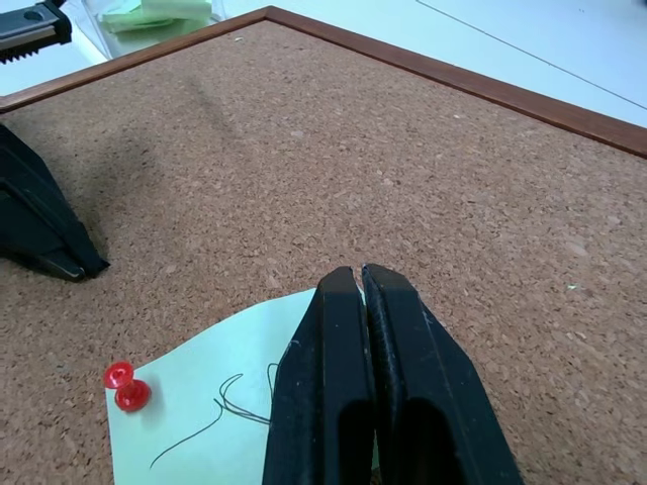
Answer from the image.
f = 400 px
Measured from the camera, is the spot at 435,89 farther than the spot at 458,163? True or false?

True.

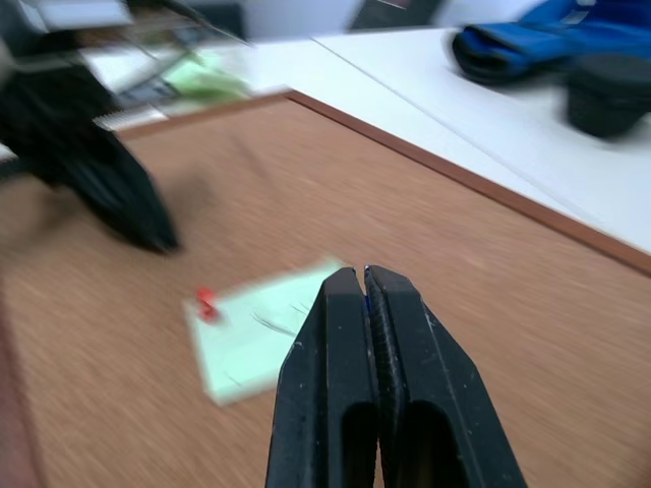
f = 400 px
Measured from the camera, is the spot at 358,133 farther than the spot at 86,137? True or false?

True.

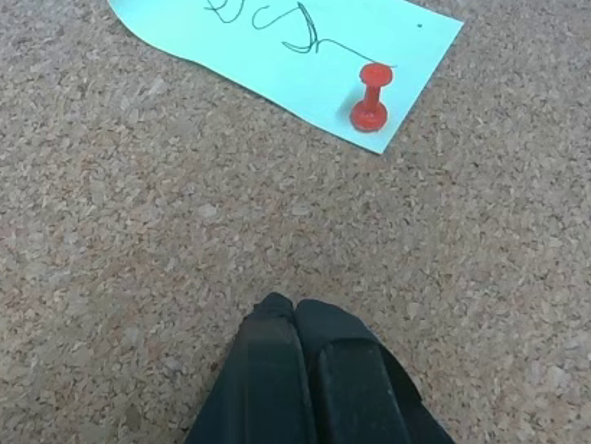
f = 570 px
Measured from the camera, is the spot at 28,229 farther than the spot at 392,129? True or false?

False.

